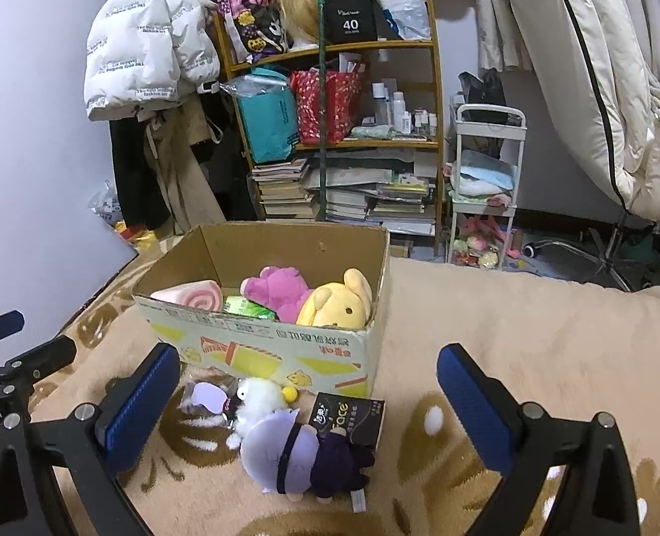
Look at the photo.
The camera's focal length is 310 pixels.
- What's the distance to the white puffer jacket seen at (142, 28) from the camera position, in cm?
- 53.2 centimetres.
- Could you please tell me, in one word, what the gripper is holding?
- Nothing
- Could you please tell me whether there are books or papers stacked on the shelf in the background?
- Yes, there are stacks of books and papers on the lower part of the shelf.
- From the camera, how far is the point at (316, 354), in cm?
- 23.6 centimetres.
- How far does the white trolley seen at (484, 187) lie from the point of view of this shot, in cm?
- 76.1 centimetres.
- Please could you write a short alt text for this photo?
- Robot grippers reach over a bed with a box and soft toys on it, in a cluttered room.
